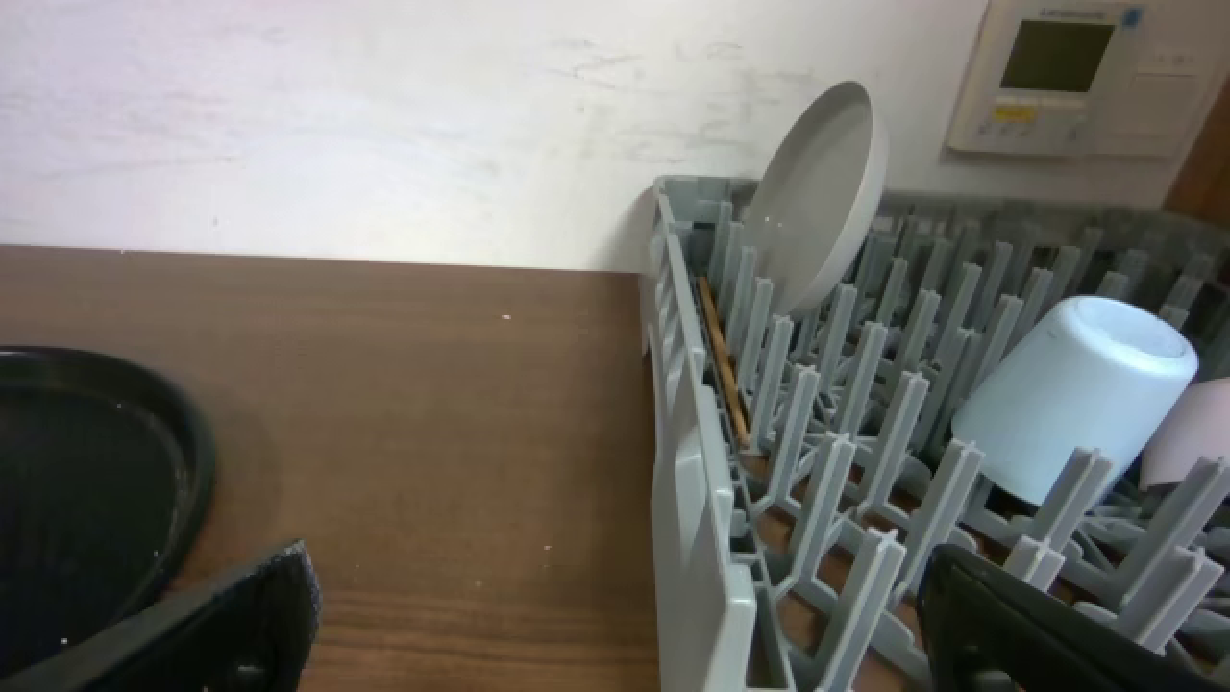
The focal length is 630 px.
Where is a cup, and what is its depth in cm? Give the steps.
Pixel: (1082, 391)
Endpoints: (999, 485), (1154, 316)
Apparent size = sqrt((1154 - 999)**2 + (485 - 316)**2) = 229 px
Real size ~ 10.2 cm
Depth = focal length * real size / apparent size = 630 * 10.2 / 229 = 28.1 cm
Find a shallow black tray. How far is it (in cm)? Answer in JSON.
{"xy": [104, 433], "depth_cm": 36.5}
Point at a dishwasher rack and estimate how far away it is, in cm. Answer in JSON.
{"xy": [817, 473], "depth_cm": 26.2}
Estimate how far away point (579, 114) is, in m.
0.55
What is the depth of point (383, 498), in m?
0.34
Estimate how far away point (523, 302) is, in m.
0.56
